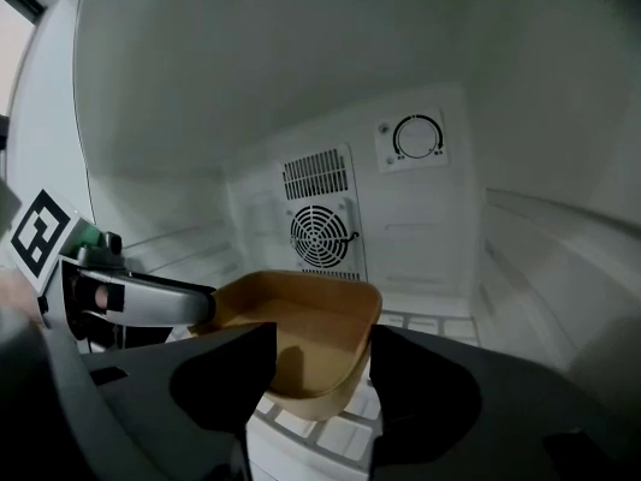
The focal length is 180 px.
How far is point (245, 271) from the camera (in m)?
0.323
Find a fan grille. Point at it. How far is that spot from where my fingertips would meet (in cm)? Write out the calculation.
Where the fingertips would meet: pixel (308, 322), depth ≈ 10.7 cm
Fan grille: pixel (321, 235), depth ≈ 21.1 cm
Ahead = object depth − fingertip depth = 21.1 − 10.7 = 10.4 cm
Right of the fingertips ≈ 0.9 cm
Down from the fingertips ≈ -5.5 cm
Straight-line distance = √(ahead² + right² + down²) = √(10.4² + 0.9² + (-5.5)²) = 11.8 cm
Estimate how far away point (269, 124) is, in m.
0.188
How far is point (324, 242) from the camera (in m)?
0.213
